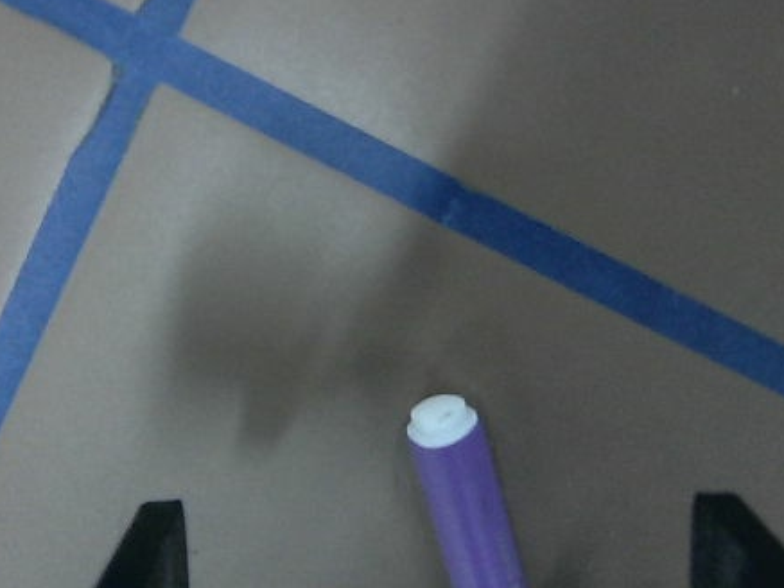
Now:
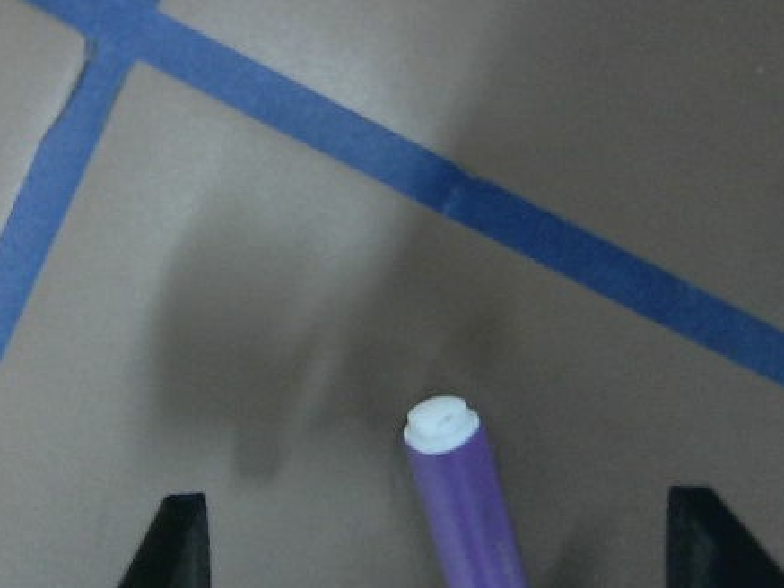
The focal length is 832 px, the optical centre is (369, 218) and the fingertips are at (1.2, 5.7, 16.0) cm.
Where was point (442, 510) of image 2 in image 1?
[443, 504]
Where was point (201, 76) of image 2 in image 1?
[219, 97]
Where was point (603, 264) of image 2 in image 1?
[593, 271]
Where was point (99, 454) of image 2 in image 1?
[121, 449]
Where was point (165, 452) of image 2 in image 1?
[182, 448]
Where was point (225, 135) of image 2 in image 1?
[240, 151]
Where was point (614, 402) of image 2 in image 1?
[605, 401]
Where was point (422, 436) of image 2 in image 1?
[424, 432]
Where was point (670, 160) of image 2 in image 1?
[655, 173]
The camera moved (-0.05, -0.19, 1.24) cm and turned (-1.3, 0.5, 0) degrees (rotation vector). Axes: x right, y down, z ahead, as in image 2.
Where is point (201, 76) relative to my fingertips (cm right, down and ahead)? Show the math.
Match in image 1: (219, 97)
Lens distortion: small
Corrected for the turn = (219, 97) rotated by (1.3, -0.5, 0) degrees = (211, 77)
Parallax in x = 211 - 201 = 10 px
Pixels from centre = 211 - 369 = -158 px
Depth = (focal length · move right - pixels from centre · move ahead) / parallax = (832 · (-0.05) - (-158) · 1.24) / 10 = (-41.6 - (-195.92)) / 10 = 154.32 / 10 = 15.4 cm
Right of the camera = (x - centre x) · depth / focal length = (201 - 369) · 15.4 / 832 = -3.1 cm
Down from the camera = (y - centre y) · depth / focal length = (76 - 218) · 15.4 / 832 = -2.6 cm
Offset = (right, down, depth) - fingertips = (-3.1, -2.6, 15.4) - (1.2, 5.7, 16.0) = (-4.3, -8.3, -0.6) cm
Is that point where the fingertips would close? no
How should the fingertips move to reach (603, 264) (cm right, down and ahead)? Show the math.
Match in image 1: (593, 271)
Lens distortion: small
Corrected for the turn = (593, 271) rotated by (1.3, -0.5, 0) degrees = (585, 252)
Parallax in x = 585 - 603 = -18 px
Pixels from centre = 585 - 369 = 216 px
Depth = (focal length · move right - pixels from centre · move ahead) / parallax = (832 · (-0.05) - 216 · 1.24) / (-18) = (-41.6 - 267.84) / (-18) = -309.44 / (-18) = 17.2 cm
Right of the camera = (x - centre x) · depth / focal length = (603 - 369) · 17.2 / 832 = 4.8 cm
Down from the camera = (y - centre y) · depth / focal length = (264 - 218) · 17.2 / 832 = 1.0 cm
Offset = (right, down, depth) - fingertips = (4.8, 1.0, 17.2) - (1.2, 5.7, 16.0) = (3.6, -4.7, 1.2) cm
Is that point where the fingertips would close? no
